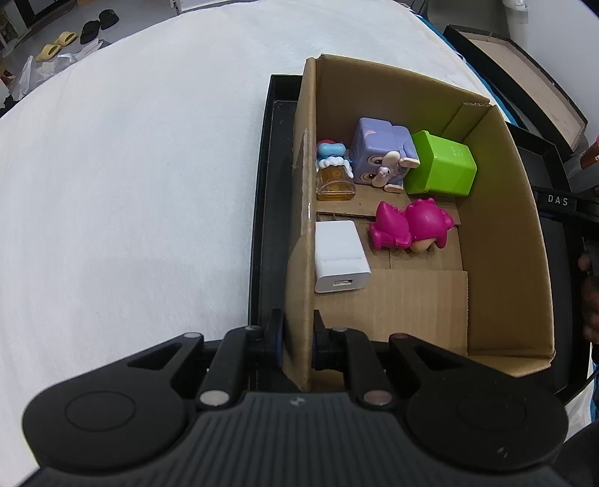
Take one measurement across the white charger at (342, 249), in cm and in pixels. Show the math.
Actual size ~ 4.7 cm
Endpoints: (342, 220), (343, 291)
Size in pixels = sqrt((343 - 342)**2 + (291 - 220)**2) = 71 px
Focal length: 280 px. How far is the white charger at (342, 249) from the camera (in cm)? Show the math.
Depth = focal length * actual size / size in pixels = 280 * 4.7 / 71 = 18.5 cm
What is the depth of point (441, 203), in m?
0.22
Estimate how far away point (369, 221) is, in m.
0.21
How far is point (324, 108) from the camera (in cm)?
18.9
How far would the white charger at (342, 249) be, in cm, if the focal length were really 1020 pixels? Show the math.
Depth = focal length * actual size / size in pixels = 1020 * 4.7 / 71 = 67.5 cm
